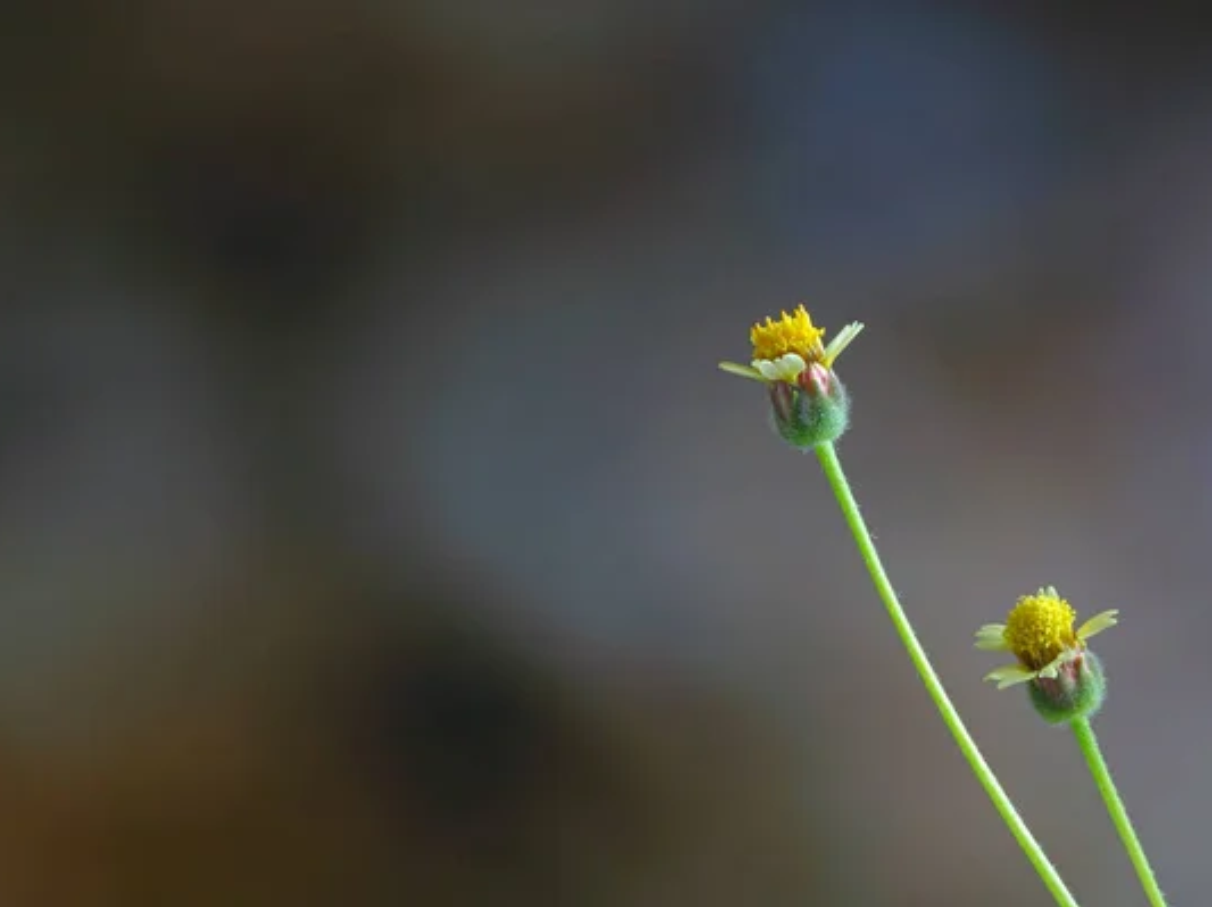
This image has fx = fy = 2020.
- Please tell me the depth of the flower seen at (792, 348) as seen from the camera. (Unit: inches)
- I'd say 7.6 inches.
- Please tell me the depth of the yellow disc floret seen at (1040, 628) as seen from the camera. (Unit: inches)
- I'd say 6.9 inches.
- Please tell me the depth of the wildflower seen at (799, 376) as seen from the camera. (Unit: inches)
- I'd say 7.1 inches.
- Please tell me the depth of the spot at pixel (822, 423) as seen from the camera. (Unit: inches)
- I'd say 6.9 inches.
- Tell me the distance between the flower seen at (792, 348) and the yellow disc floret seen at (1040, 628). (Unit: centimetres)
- Roughly 3.6 centimetres in a straight line.
